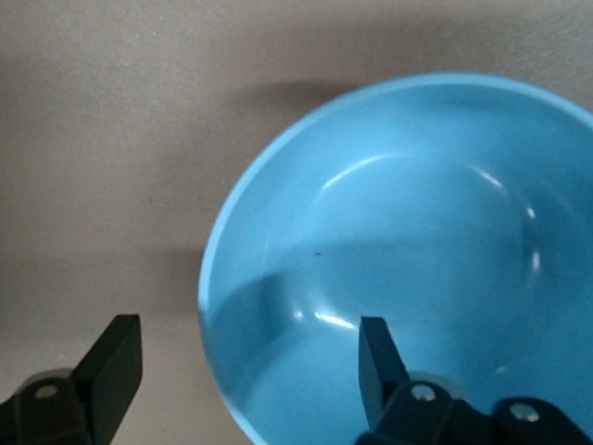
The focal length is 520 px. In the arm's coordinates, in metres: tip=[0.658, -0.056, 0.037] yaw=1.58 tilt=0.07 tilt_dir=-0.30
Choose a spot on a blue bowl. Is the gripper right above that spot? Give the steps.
Blue bowl: pixel (470, 210)
Where the gripper would land: (248, 358)
Error right in the picture ≈ 0.079 m
Error up in the picture ≈ 0.039 m
Picture right, in the arm's axes = (cos(yaw), sin(yaw)) = (cos(1.58), sin(1.58)) = (-0.009, 1.000)
Picture up, in the arm's axes = (-sin(yaw), cos(yaw)) = (-1.000, -0.009)
Move = error right · picture right + error up · picture up = 0.079 · (-0.009, 1.000) + 0.039 · (-1.000, -0.009) = (-0.040, 0.079) m
Target = tip + move = (0.658, -0.056) + (-0.040, 0.079) = (0.618, 0.023) m
Distance to move = √((-0.040)² + 0.079²) = 0.089 m
Lined up (within 0.02 m)? 0.089 ≥ 0.02, so no
